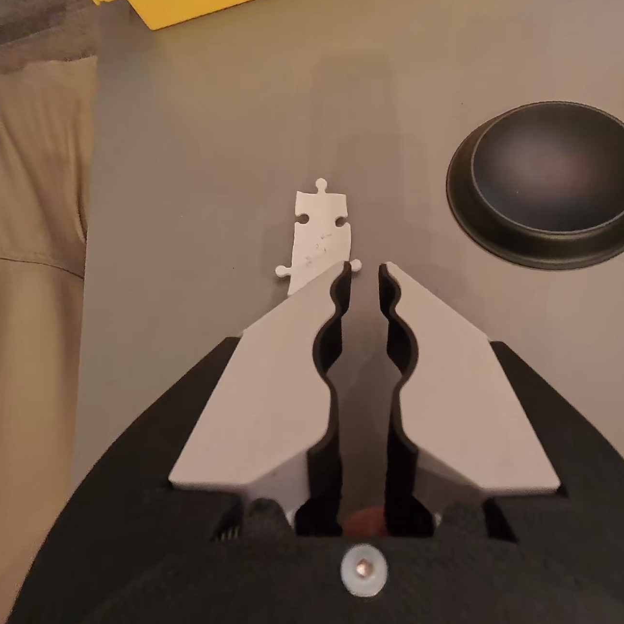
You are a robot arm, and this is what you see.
how far between the black round stand @ <552, 188> and the grey table @ <211, 123>
Report lengths in centimetres. -> About 19.3 centimetres, straight-line.
What's the camera depth reading for the black round stand @ <552, 188>? Report lengths in centimetres. -> The depth is 15.2 centimetres.
Work out whether the grey table @ <211, 123> or the surface at <300, 473> is the more distant one. -> The grey table @ <211, 123> is more distant.
